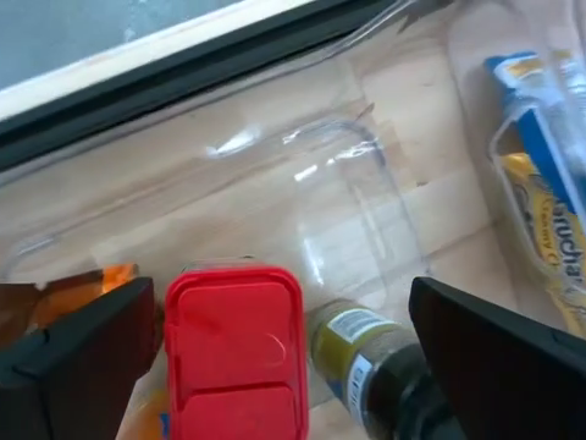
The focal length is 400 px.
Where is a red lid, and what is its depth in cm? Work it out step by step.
Location: (236, 323)
Opposite edges: (168, 357), (304, 351)
Span in the image = sqrt((304 - 168)^2 + (357 - 351)^2) = 136 px
Real span: about 4.6 cm
Distance = focal length * real span / span in the image = 400 * 4.6 / 136 = 13.5 cm
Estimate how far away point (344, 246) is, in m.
0.225
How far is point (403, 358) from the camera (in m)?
0.137
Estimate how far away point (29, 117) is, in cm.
19.4
